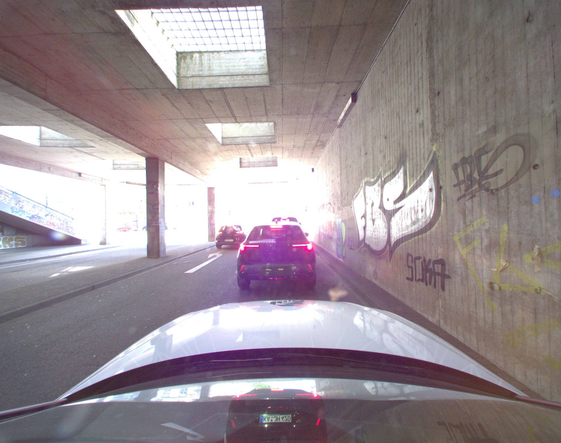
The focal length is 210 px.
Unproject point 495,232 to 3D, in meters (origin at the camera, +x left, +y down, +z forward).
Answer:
(-2.06, 0.12, 2.04)

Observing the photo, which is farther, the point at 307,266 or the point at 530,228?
the point at 307,266

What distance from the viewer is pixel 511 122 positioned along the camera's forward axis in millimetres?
1874

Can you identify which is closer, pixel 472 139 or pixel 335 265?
pixel 472 139

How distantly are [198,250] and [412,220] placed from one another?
10.2 m

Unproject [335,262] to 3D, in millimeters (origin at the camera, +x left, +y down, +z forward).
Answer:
(-1757, 1413, 7195)

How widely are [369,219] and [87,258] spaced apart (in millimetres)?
12310

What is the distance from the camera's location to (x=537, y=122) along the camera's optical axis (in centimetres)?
168

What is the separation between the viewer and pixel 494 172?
6.69 feet

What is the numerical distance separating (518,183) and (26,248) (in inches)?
849

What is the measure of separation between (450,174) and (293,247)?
2.82 m

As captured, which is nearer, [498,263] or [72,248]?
[498,263]

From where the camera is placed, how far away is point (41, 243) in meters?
14.6

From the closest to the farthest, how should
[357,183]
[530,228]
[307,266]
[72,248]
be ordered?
[530,228]
[307,266]
[357,183]
[72,248]

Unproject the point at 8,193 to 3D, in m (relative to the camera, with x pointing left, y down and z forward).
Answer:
(15.07, -1.43, 11.44)

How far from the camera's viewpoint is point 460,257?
8.06ft

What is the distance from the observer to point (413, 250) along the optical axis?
3.29 metres

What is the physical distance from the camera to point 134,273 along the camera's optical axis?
20.4ft

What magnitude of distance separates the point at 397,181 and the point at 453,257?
5.43 ft

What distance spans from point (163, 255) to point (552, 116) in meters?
10.3

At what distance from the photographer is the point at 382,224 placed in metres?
4.36

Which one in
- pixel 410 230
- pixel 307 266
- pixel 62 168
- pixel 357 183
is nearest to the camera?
pixel 410 230

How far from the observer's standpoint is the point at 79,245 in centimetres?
1531
